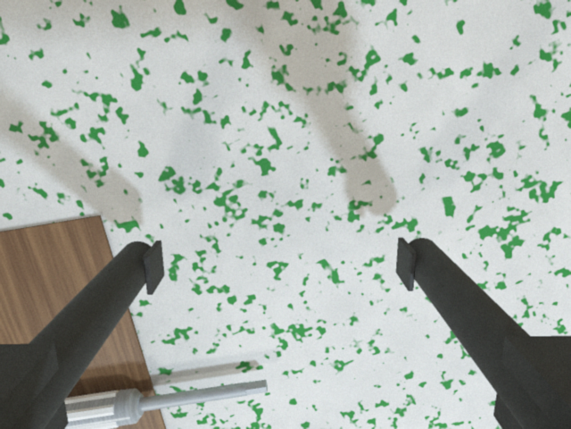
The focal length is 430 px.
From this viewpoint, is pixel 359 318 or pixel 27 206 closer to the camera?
pixel 27 206

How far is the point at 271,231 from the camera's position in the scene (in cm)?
19.1

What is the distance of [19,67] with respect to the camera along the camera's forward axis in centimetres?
16.6

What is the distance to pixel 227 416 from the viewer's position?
0.727ft

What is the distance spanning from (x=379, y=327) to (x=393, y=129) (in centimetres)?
9.6

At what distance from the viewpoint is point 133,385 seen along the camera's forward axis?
211mm

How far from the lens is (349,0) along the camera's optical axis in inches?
6.44

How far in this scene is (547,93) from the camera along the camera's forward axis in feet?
0.58

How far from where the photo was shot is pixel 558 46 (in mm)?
172

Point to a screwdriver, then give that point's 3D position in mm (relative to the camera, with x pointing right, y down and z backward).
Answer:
(134, 404), at (-71, 88, -200)

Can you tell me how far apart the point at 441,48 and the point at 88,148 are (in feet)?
0.49

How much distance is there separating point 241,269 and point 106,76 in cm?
9.8

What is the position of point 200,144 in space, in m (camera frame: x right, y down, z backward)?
(-0.035, -0.029, -0.178)

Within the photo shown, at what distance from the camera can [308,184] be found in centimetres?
18.5

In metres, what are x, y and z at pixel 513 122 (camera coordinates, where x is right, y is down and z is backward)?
(0.096, -0.039, -0.181)

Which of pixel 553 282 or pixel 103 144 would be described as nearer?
pixel 103 144

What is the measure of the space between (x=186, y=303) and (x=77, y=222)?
0.06 m
